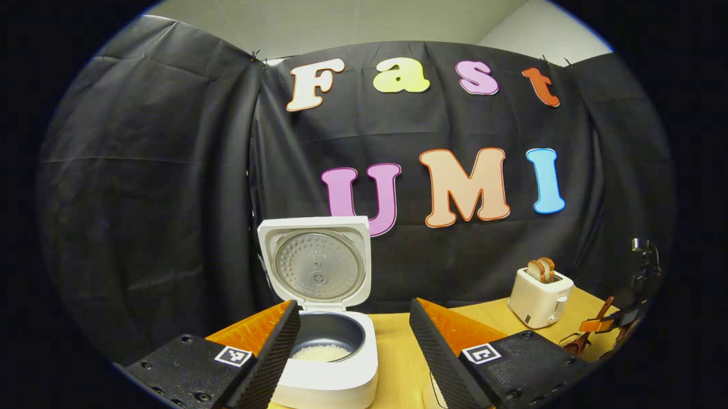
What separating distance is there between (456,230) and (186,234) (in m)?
0.903

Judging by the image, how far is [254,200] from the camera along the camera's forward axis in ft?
2.614

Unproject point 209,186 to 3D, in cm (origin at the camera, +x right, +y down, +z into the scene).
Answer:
(-52.5, -7.2, 60.3)

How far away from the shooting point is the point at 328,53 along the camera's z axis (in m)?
0.827

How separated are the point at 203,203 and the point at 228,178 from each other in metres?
0.162

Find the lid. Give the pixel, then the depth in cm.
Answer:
(315, 265), 42.5 cm

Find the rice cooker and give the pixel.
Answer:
(327, 360)

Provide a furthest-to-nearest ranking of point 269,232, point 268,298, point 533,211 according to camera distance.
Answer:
point 268,298 → point 533,211 → point 269,232

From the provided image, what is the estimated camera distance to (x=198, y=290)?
466 mm

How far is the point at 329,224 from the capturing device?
0.396m

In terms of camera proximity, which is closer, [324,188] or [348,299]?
[348,299]

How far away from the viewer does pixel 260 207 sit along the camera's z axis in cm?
80.2

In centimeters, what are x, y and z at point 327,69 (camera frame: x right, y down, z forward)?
(-16.4, -72.6, 82.7)

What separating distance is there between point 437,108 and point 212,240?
98.5cm

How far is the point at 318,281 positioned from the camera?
0.432 meters

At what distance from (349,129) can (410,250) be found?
574 millimetres

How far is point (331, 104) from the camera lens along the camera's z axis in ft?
2.686

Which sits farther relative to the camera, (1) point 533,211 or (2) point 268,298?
(2) point 268,298

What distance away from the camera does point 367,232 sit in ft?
1.322
